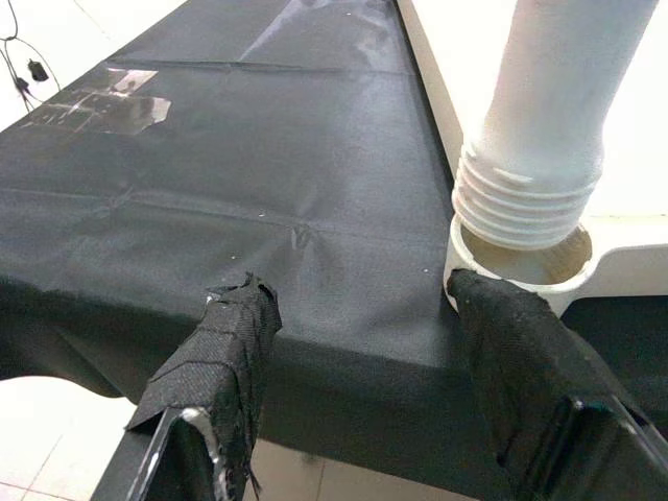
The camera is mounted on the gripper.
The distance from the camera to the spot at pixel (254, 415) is 7.9 cm.
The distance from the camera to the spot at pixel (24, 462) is 79.0 cm.
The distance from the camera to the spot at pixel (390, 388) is 17.9 cm.
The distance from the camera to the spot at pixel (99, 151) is 31.4 cm.
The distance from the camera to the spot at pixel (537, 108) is 10.3 cm.
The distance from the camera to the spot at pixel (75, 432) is 81.8 cm.
